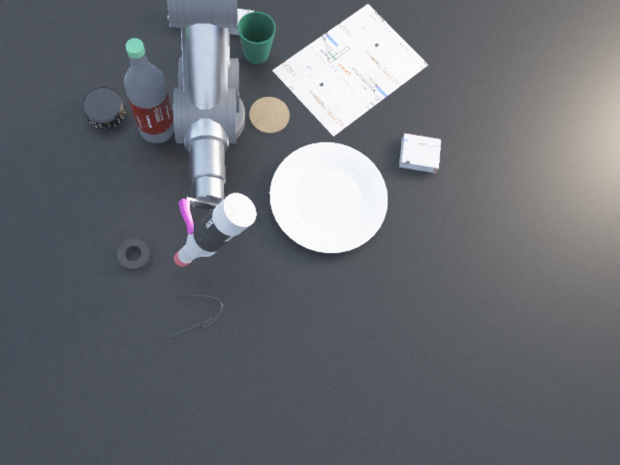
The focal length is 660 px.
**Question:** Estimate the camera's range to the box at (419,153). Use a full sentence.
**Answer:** The z-distance from the camera to the box at (419,153) is 142 cm.

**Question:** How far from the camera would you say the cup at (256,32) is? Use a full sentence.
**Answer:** The cup at (256,32) sits 147 cm from the camera.

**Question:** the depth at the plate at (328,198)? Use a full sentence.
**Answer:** The distance from the camera to the plate at (328,198) comes out to 140 cm.

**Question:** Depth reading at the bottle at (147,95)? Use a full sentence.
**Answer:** From where the picture was taken, the bottle at (147,95) is about 122 cm away.

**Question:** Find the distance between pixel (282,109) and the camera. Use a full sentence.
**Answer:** Pixel (282,109) has a depth from the camera of 145 cm.

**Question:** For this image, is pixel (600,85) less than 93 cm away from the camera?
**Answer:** No

